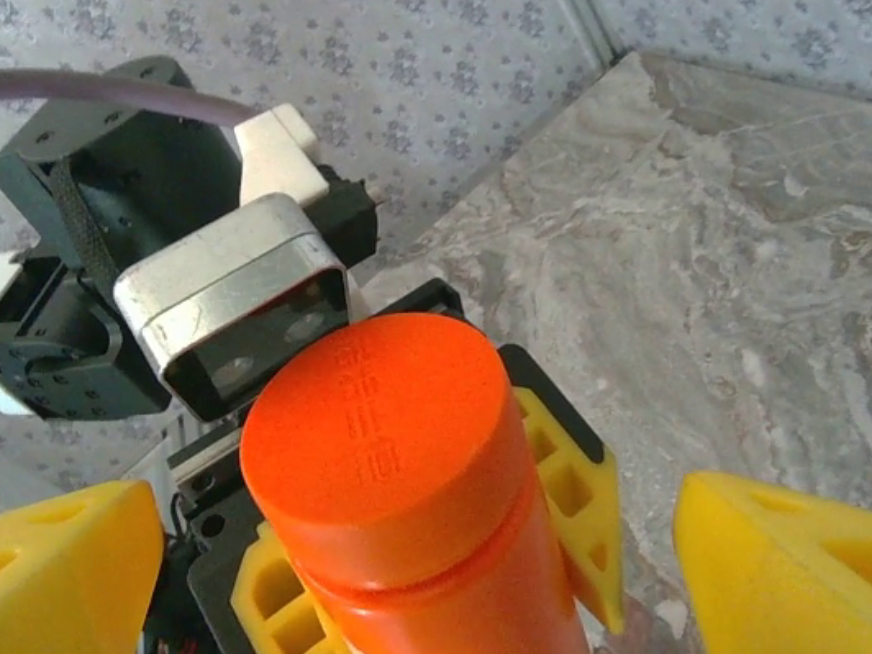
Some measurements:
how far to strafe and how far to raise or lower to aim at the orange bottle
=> 0.4 cm left, then 0.4 cm up
